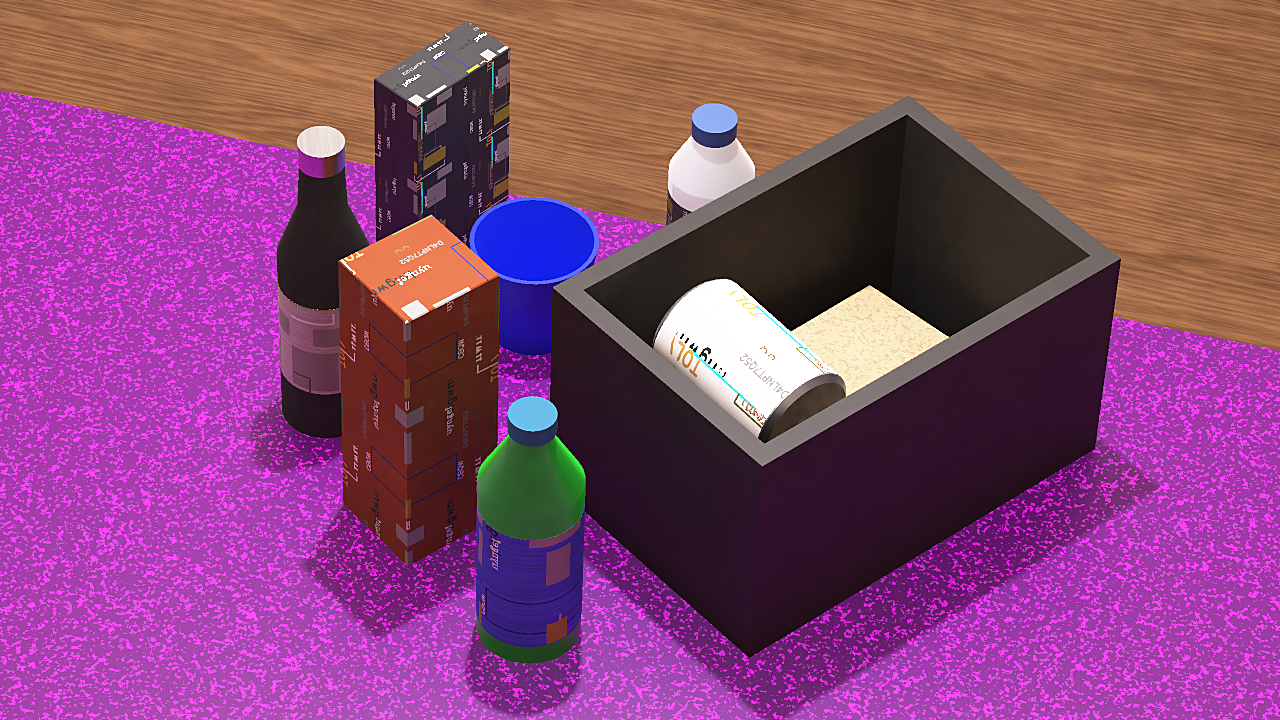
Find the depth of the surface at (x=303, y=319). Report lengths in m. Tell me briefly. Maybe 2.96 metres.
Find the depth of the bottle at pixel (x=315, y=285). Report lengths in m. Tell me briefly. Maybe 2.93 metres.
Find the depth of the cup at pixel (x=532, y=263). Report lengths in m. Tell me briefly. Maybe 3.11 metres.
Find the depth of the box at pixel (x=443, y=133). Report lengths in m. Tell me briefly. Maybe 3.04 metres.
